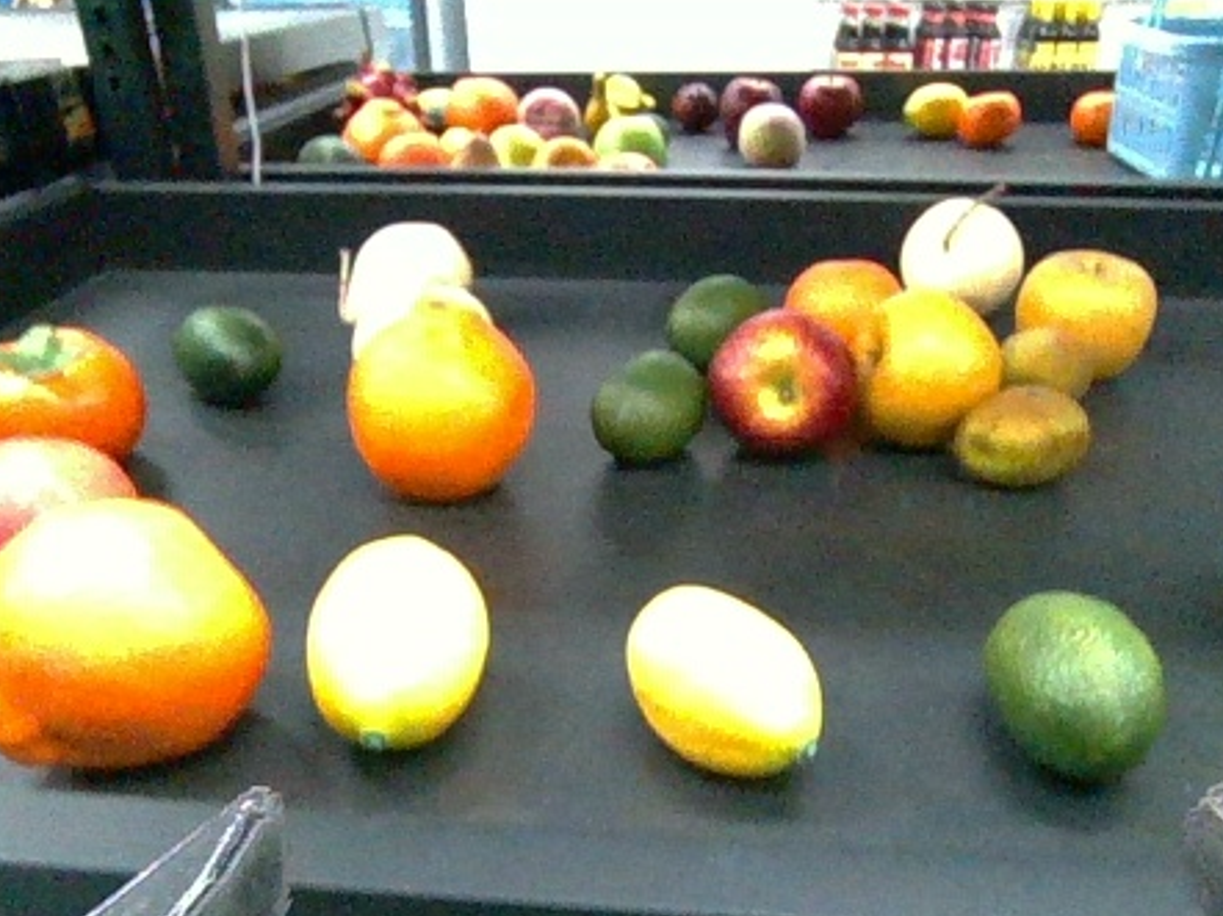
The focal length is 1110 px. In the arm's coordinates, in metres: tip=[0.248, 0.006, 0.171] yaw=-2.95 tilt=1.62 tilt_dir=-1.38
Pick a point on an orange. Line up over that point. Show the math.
Orange: pixel (117, 635)
Going straight down, the gripper lands: below the picture
Offset right in the picture ≈ -0.179 m
Offset up in the picture ≈ 0.226 m
Picture right, in the arm's axes = (cos(yaw), sin(yaw)) = (cos(-2.95), sin(-2.95)) = (-0.982, -0.190)
Picture up, in the arm's axes = (-sin(yaw), cos(yaw)) = (0.190, -0.982)
Move = offset right × picture right + offset up × picture up = -0.179 × (-0.982, -0.190) + 0.226 × (0.190, -0.982) = (0.219, -0.188) m
Goal = tip + move = (0.248, 0.006) + (0.219, -0.188) = (0.467, -0.182) m
Distance to move = √(0.219² + (-0.188)²) = 0.289 m
Lined up already (within 0.02 m)? 0.289 ≥ 0.02, so no
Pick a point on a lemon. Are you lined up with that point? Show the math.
Lemon: pixel (399, 615)
Going straight down, the gripper lands: below the picture
Offset right in the picture ≈ -0.096 m
Offset up in the picture ≈ 0.261 m
Picture right, in the arm's axes = (cos(yaw), sin(yaw)) = (cos(-2.95), sin(-2.95)) = (-0.982, -0.190)
Picture up, in the arm's axes = (-sin(yaw), cos(yaw)) = (0.190, -0.982)
Move = offset right × picture right + offset up × picture up = -0.096 × (-0.982, -0.190) + 0.261 × (0.190, -0.982) = (0.144, -0.238) m
Goal = tip + move = (0.248, 0.006) + (0.144, -0.238) = (0.392, -0.232) m
Distance to move = √(0.144² + (-0.238)²) = 0.278 m
Lined up (within 0.02 m)? 0.278 ≥ 0.02, so no
